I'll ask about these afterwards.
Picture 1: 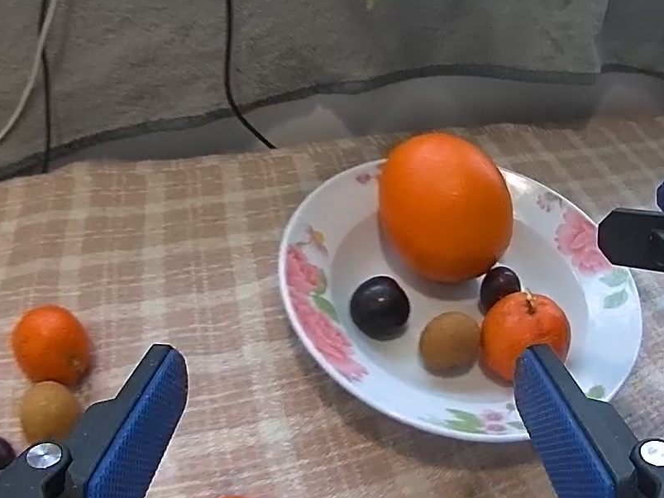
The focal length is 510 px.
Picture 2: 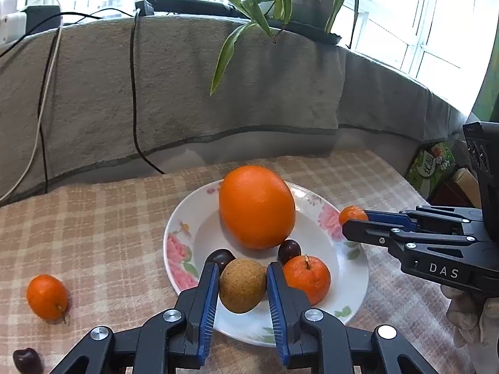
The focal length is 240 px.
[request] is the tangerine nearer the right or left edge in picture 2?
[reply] Left
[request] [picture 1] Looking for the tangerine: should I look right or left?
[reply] Right
